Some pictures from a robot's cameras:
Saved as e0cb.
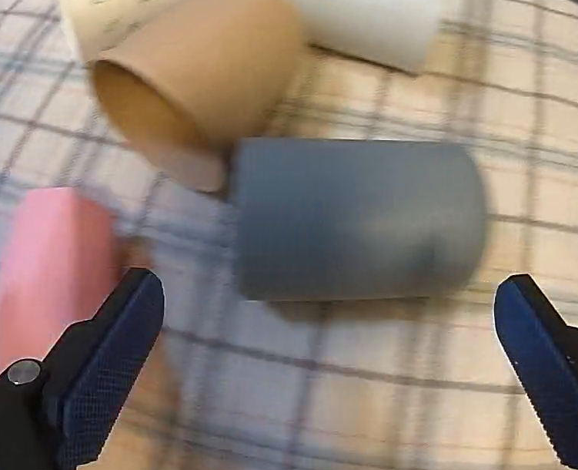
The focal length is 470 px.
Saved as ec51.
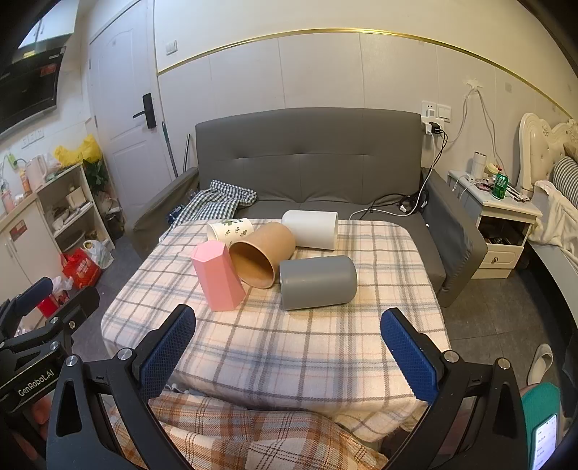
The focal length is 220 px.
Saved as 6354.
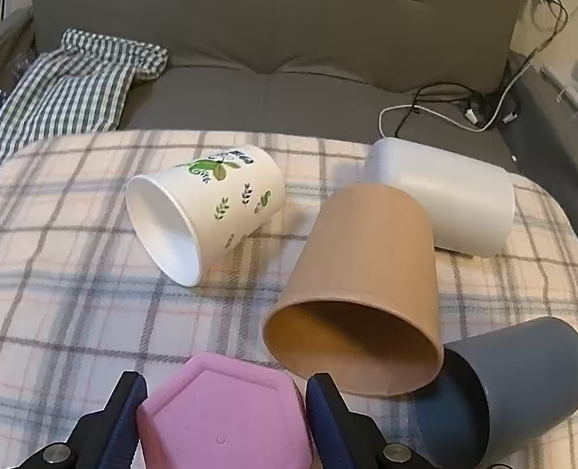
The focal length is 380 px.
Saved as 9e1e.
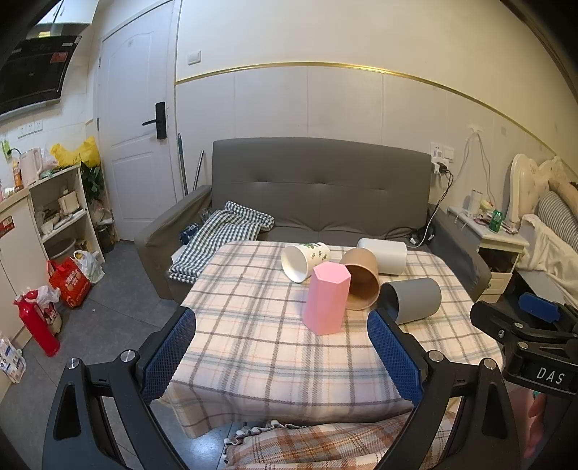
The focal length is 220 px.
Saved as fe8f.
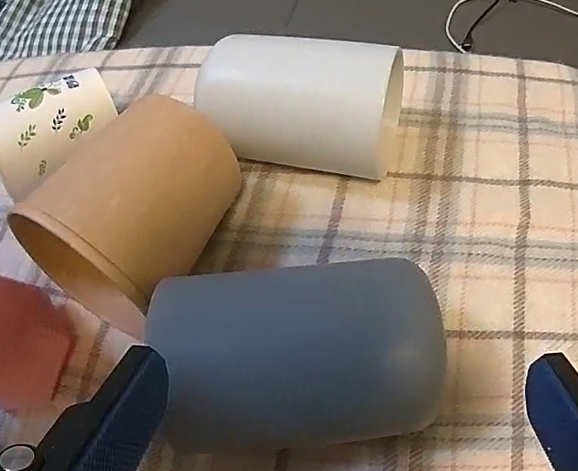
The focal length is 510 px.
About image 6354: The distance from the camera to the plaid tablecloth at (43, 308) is 201 mm.
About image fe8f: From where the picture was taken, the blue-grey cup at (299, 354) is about 164 mm away.
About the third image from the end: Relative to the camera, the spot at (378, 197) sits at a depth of 195 mm.
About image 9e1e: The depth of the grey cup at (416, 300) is 285 mm.
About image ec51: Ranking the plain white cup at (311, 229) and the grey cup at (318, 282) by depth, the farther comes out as the plain white cup.
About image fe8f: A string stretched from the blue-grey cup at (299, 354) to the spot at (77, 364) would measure 139 mm.
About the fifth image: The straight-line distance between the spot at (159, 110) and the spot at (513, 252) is 186 mm.
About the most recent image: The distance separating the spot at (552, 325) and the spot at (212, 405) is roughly 160 mm.
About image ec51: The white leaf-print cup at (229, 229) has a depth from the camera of 408 mm.
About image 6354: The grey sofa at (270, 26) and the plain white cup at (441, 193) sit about 681 mm from each other.
